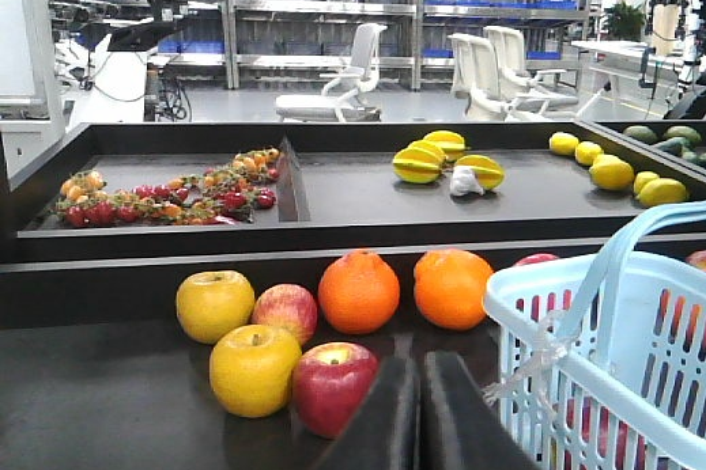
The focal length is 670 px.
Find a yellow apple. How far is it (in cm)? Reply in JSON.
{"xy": [215, 298], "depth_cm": 70.8}
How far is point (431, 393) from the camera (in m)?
0.10
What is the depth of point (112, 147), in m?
1.46
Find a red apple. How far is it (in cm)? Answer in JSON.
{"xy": [333, 375], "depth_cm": 56.5}
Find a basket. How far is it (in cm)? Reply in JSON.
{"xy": [684, 368], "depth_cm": 58.2}
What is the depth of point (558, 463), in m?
0.47
